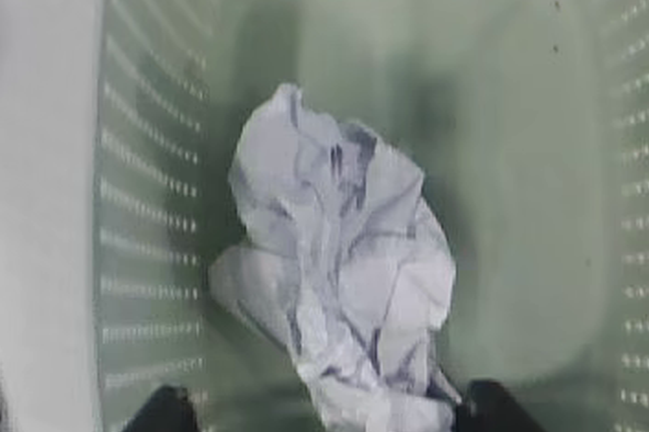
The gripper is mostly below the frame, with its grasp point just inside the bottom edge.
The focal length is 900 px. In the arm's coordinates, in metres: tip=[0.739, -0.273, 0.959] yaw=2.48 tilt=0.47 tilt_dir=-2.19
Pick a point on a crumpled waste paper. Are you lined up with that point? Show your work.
Crumpled waste paper: pixel (344, 280)
Going straight down, the gripper lands at: (323, 343)
Error right in the image ≈ 0.006 m
Error up in the image ≈ 0.015 m
Image right, in the arm's axes = (cos(yaw), sin(yaw)) = (cos(2.48), sin(2.48)) = (-0.789, 0.614)
Image up, in the arm's axes = (-sin(yaw), cos(yaw)) = (-0.614, -0.789)
Move = error right × image right + error up × image up = 0.006 × (-0.789, 0.614) + 0.015 × (-0.614, -0.789) = (-0.014, -0.008) m
New position = tip + move = (0.739, -0.273) + (-0.014, -0.008) = (0.725, -0.281) m
Distance to move = √((-0.014)² + (-0.008)²) = 0.016 m
Lined up (within 0.02 m)? 0.016 < 0.02, so yes
